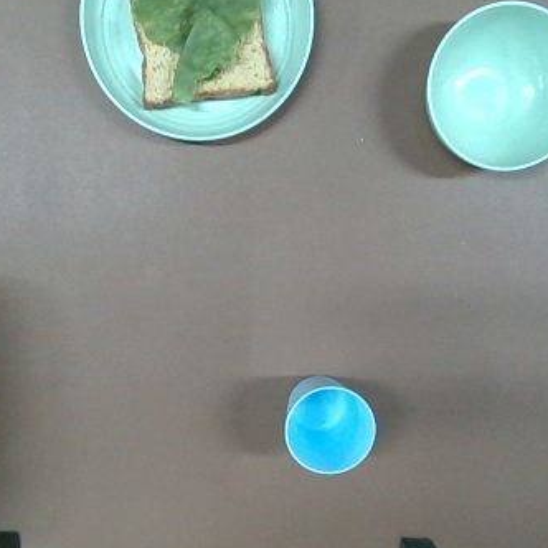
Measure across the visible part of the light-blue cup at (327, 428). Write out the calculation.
True size ≈ 8.2 cm
Edge pixels: (308, 467), (347, 389)
Apparent size = √((347 − 308)² + (467 − 389)²) = 87 px
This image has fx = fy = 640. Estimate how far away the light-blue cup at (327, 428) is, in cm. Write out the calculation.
Depth = focal length × true size / apparent size = 640 × 8.2 / 87 = 60.3 cm
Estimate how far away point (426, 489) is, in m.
0.640
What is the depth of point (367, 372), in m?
0.619
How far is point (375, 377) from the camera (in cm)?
62.0
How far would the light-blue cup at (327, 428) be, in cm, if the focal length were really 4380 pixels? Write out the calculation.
Depth = focal length × true size / apparent size = 4380 × 8.2 / 87 = 412.8 cm
